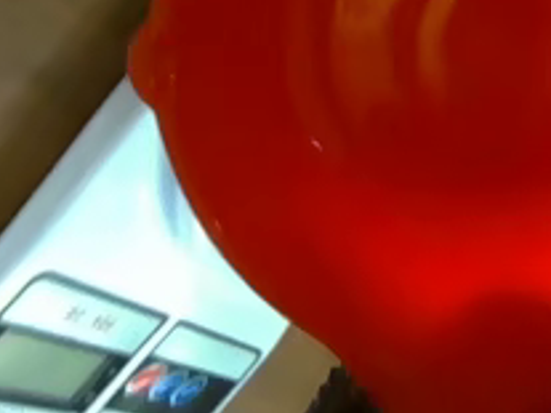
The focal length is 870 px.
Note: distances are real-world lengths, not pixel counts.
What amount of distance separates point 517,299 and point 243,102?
0.113 feet

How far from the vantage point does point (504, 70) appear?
89 mm

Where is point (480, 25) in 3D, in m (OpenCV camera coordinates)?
(0.022, -0.019, 0.089)

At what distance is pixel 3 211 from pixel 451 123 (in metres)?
0.20

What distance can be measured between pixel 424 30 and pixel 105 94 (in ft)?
0.65

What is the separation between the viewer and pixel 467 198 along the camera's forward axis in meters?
0.09

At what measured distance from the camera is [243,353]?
0.37 m

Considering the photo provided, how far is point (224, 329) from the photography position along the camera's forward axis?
13.71 inches

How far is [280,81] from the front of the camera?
0.09 meters

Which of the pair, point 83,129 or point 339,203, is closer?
point 339,203

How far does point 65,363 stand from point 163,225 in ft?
0.17

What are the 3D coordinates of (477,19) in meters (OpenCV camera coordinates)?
(0.021, -0.020, 0.089)

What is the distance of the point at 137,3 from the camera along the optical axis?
26.6 centimetres

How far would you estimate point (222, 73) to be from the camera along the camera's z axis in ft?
0.29

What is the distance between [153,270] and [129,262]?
13 mm

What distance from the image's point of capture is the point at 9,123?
0.26 m

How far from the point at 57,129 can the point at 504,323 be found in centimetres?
20.4

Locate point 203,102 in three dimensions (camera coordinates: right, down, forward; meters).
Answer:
(-0.007, -0.010, 0.090)

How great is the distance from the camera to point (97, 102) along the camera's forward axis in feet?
0.90
